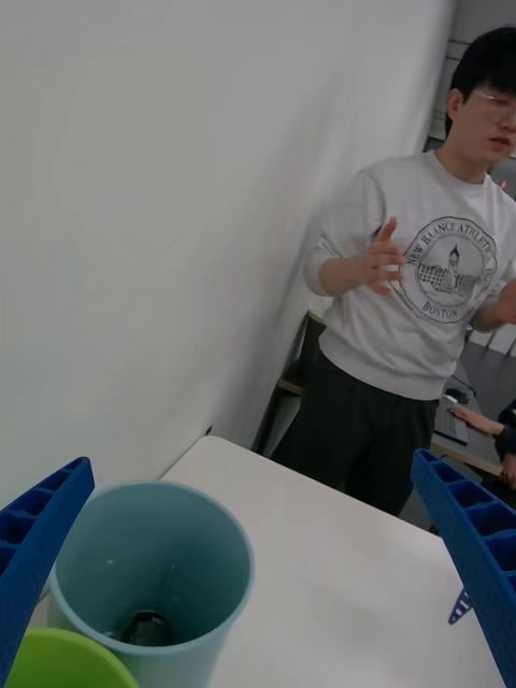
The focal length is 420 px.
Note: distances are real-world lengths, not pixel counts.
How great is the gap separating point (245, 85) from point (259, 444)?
1.26 metres

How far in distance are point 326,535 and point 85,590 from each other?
439 mm

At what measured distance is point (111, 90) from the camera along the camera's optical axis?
0.35m

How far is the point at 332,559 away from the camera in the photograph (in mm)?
677

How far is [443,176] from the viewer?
2.849 ft

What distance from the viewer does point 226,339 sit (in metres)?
0.83

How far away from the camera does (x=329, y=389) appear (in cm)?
105.7

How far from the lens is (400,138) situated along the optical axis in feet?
6.99

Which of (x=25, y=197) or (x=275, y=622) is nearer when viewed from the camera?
(x=25, y=197)

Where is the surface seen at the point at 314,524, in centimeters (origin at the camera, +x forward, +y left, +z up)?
(73.8, -10.1, -31.2)

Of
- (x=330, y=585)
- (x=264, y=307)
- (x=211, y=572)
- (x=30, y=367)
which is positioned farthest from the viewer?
(x=264, y=307)

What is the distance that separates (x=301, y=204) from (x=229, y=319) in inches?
14.91

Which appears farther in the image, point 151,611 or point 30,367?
point 151,611

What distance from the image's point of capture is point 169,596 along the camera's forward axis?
1.498 ft

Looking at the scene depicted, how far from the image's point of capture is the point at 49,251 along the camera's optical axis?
35.0cm

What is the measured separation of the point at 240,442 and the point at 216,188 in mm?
839

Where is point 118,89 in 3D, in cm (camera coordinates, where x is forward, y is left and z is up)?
(36.0, 11.9, 22.1)

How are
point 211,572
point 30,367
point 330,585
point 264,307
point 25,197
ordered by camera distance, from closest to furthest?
point 25,197
point 30,367
point 211,572
point 330,585
point 264,307

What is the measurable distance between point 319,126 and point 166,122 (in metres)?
0.59

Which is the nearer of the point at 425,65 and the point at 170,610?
the point at 170,610

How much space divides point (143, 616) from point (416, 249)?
80.1cm

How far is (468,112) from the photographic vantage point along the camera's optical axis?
78.9 centimetres

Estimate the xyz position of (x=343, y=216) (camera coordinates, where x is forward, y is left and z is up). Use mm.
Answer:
(932, -192, 287)
